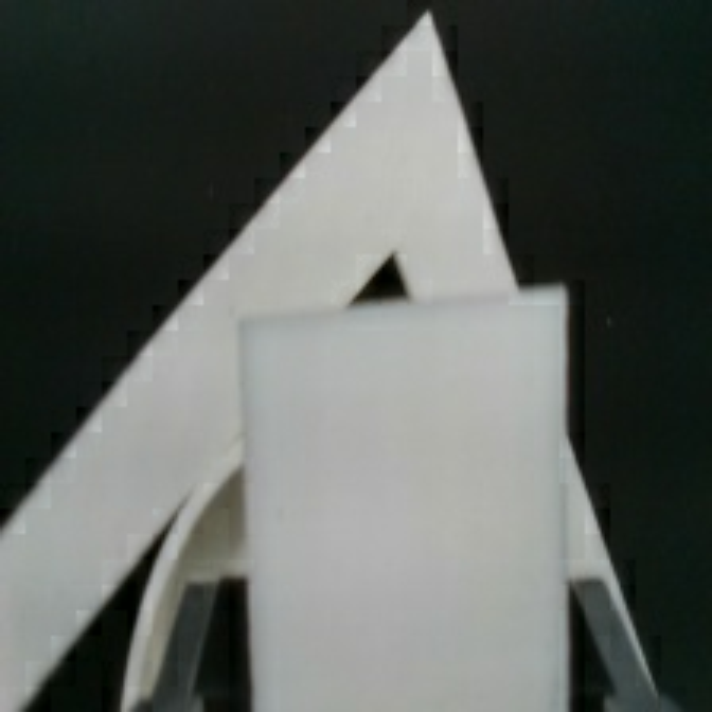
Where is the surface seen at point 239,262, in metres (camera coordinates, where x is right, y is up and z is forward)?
(-0.027, 0.011, 0.111)

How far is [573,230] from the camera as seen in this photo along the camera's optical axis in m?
0.144

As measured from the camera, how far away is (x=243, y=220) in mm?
141

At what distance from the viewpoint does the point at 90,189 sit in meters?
0.140

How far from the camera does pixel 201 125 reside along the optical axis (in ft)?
0.456

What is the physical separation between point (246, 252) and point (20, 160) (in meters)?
0.076

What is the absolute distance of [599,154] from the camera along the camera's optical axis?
0.466 feet

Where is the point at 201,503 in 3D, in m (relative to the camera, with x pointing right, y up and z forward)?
(-0.036, -0.020, 0.114)

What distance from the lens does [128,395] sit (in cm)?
11.2

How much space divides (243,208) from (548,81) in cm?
8.7

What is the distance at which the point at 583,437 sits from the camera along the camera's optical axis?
14.9 centimetres

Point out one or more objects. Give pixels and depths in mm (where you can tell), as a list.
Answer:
- white leg block (398, 494)
- border wall (303, 271): 112 mm
- black worktop (128, 128): 139 mm

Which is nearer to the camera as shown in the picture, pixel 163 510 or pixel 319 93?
pixel 163 510

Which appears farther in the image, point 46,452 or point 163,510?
point 46,452

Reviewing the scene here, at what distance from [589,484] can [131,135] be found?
0.143 metres

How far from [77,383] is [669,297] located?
0.560 feet

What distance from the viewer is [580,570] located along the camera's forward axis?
119mm
